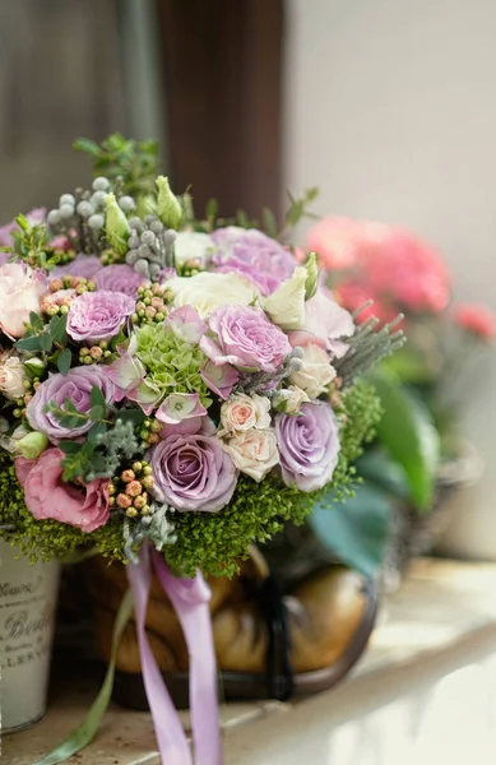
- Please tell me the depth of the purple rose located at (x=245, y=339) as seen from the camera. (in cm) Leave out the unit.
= 90.0
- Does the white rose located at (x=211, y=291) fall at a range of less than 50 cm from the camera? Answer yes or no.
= No.
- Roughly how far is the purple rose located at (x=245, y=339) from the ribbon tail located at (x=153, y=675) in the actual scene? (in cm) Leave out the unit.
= 27.2
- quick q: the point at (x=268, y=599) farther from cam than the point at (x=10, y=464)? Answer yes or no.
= Yes.
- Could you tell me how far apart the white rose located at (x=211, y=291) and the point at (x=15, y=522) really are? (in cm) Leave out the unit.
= 20.7
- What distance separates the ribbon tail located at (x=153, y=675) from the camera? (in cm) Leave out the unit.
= 100.4
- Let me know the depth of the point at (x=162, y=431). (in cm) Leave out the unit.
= 91.5
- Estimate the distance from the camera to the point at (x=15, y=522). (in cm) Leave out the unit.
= 93.9
